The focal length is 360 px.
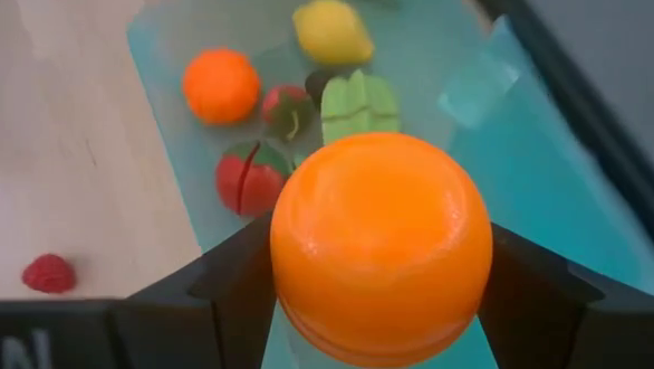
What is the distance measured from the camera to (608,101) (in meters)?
0.253

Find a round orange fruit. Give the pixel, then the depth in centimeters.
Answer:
[382,246], 7.6 centimeters

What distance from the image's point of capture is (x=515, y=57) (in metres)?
0.250

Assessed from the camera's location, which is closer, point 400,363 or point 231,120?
point 400,363

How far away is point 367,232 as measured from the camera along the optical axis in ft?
0.254

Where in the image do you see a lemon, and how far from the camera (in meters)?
[333,29], 0.239 meters

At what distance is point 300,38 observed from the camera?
0.251 metres

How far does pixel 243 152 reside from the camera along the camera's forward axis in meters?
0.219

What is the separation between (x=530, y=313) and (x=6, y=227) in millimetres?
326

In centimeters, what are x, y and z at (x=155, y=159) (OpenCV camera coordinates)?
(-12.5, -1.8, 26.5)

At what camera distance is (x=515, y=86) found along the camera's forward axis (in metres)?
0.251

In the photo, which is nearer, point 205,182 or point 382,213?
point 382,213

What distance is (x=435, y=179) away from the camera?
8.2 cm

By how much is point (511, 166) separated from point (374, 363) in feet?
0.676

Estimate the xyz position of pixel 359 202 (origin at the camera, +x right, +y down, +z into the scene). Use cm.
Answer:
(0.7, 0.4, 8.0)

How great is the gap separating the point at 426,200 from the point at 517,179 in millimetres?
196

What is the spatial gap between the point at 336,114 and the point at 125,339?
0.648 feet

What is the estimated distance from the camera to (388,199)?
80 millimetres

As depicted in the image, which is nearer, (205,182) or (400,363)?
(400,363)
